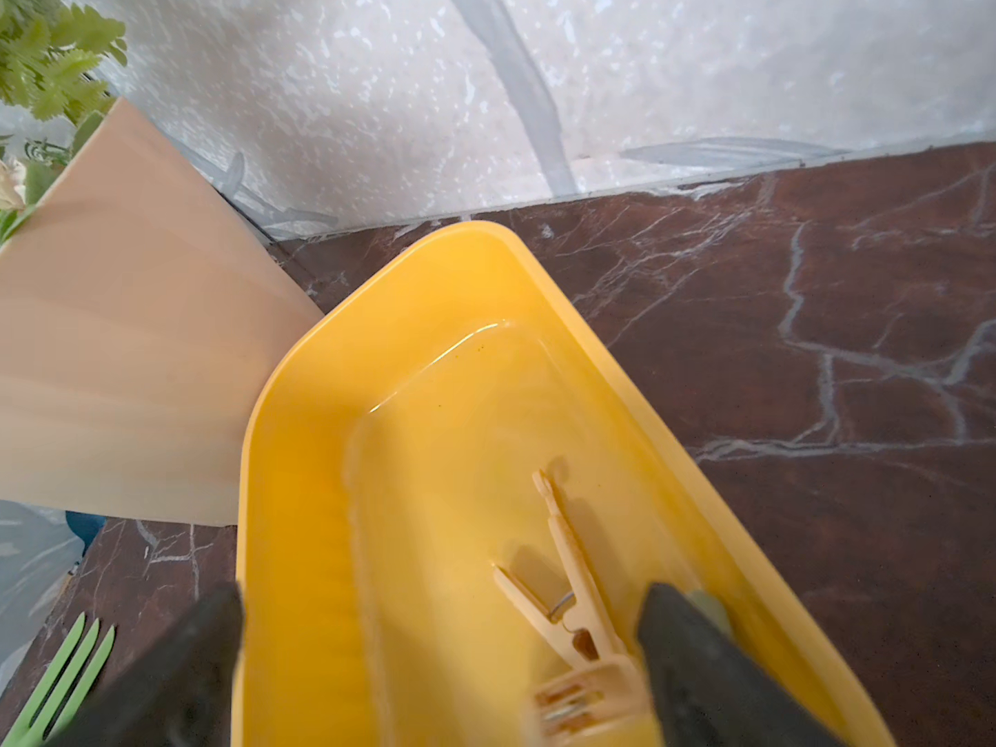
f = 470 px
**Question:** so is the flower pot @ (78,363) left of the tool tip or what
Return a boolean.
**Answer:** True

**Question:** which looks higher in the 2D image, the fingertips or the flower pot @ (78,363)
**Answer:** The flower pot @ (78,363)

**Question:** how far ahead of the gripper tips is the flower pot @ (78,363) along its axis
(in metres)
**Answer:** 0.098 metres

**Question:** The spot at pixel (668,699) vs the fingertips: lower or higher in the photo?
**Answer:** Lower

